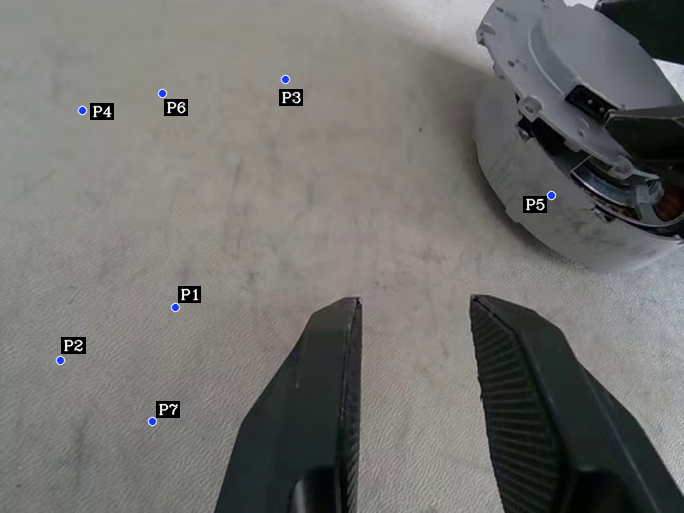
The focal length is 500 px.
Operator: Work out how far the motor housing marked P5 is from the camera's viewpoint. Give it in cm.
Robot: 15 cm.
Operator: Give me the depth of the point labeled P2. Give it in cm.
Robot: 11 cm.
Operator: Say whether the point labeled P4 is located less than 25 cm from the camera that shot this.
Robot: Yes.
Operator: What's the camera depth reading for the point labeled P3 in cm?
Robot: 17 cm.
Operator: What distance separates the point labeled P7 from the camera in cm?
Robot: 11 cm.
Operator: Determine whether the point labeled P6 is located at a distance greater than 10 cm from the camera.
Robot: Yes.
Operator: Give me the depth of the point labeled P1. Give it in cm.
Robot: 12 cm.
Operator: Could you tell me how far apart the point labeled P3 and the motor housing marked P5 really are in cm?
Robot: 9 cm.
